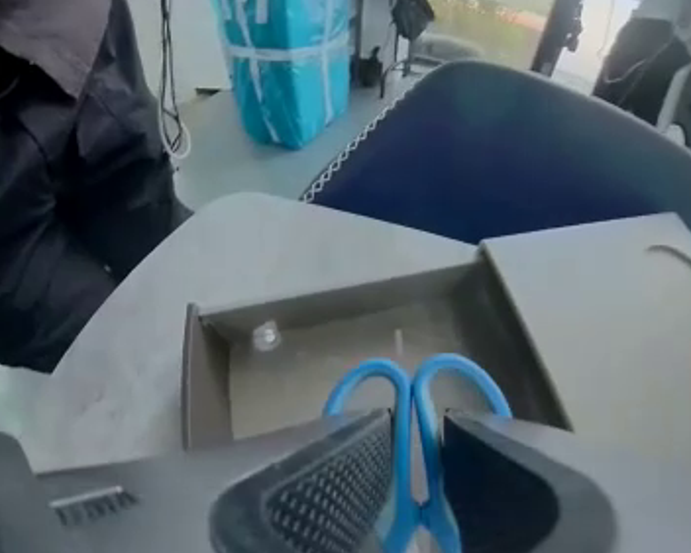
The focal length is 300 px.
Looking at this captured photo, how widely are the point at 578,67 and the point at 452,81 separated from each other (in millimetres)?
2324

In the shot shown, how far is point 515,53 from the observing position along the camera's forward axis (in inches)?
62.37

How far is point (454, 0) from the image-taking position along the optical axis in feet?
4.97

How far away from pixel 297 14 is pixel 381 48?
99.4 cm

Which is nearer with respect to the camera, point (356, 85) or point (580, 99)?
point (580, 99)

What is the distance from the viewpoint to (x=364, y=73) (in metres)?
1.79

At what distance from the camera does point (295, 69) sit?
1.12 metres

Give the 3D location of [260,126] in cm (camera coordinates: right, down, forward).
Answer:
(-45.0, -73.5, 141.3)

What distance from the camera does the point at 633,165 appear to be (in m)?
0.15

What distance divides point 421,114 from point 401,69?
83.33 inches

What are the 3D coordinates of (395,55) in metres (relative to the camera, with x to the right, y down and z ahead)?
(0.270, -1.527, 1.748)

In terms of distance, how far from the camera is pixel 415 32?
149.3 cm

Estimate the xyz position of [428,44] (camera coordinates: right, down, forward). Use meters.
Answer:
(0.528, -1.744, 1.803)

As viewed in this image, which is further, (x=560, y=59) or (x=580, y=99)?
(x=560, y=59)

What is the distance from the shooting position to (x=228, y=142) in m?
1.51

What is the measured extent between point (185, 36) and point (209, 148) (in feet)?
3.71

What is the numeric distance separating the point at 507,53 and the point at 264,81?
1.73 meters

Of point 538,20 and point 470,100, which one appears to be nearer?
point 470,100

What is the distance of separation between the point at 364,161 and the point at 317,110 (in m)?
1.34

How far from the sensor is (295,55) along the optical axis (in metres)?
1.08

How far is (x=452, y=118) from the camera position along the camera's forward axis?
20.8 cm
